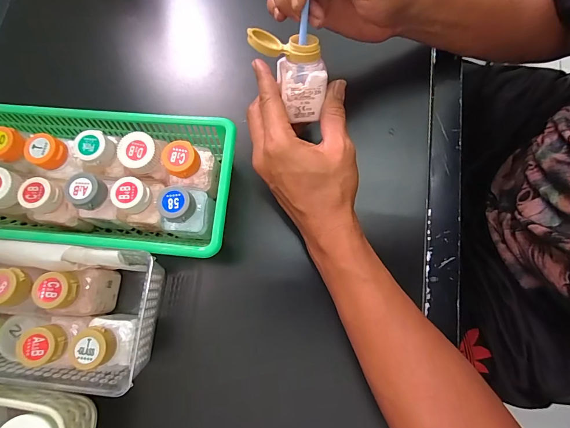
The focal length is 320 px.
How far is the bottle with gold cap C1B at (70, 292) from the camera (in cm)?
29.0
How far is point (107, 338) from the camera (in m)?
0.26
